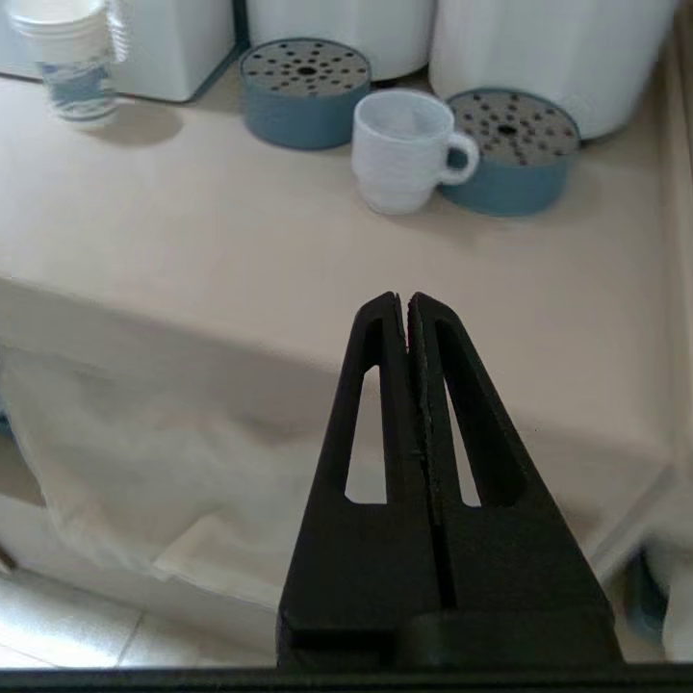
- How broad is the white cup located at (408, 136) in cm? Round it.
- Approx. 9 centimeters.
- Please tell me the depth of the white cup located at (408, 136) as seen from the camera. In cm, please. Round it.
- Approx. 50 centimeters.
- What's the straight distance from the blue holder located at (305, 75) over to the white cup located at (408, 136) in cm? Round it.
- Approx. 13 centimeters.
